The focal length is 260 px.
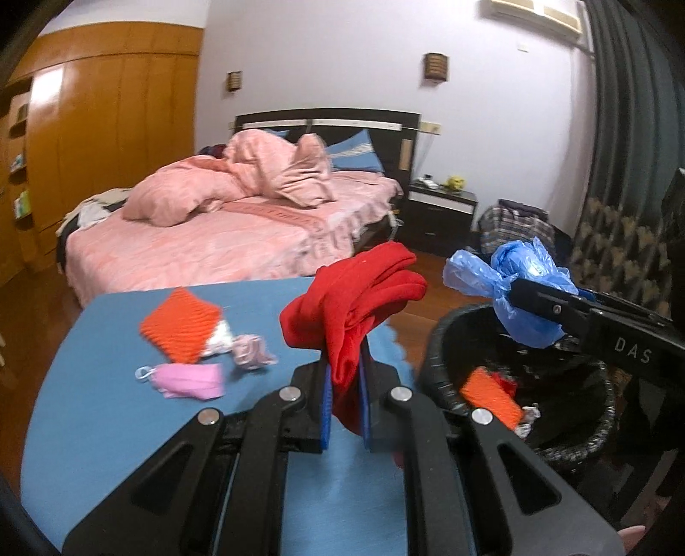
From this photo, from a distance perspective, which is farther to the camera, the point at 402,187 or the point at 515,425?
the point at 402,187

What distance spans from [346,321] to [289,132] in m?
2.577

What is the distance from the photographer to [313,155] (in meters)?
1.026

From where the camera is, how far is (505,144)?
1.566 m

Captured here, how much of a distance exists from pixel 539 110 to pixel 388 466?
2.392 metres

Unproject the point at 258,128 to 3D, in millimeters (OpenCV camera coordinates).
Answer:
(-880, -1575, 2275)

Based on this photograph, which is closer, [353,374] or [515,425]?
[353,374]

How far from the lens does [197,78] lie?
2.260 meters

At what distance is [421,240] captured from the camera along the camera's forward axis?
1839 mm

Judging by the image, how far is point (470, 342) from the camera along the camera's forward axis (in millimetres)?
422

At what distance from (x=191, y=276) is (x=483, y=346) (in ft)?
2.155

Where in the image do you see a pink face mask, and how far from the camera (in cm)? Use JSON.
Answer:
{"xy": [188, 380], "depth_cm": 24.1}

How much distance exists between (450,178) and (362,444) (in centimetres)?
200.1

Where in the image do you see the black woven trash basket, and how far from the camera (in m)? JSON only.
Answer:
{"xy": [436, 367], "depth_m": 0.297}

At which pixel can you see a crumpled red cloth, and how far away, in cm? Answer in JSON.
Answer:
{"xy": [355, 299], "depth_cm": 11.3}

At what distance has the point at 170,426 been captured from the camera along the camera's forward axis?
208mm

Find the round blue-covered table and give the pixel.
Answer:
[107, 410]

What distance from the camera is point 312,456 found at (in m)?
0.213

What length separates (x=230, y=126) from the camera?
2462 millimetres

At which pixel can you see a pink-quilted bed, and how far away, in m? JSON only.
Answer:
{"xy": [223, 223], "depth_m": 0.873}

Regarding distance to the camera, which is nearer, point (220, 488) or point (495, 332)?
point (220, 488)

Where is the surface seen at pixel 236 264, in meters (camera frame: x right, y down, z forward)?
(-0.279, -0.045, 0.642)

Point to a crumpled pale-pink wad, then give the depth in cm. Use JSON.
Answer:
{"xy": [251, 350], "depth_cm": 26.6}
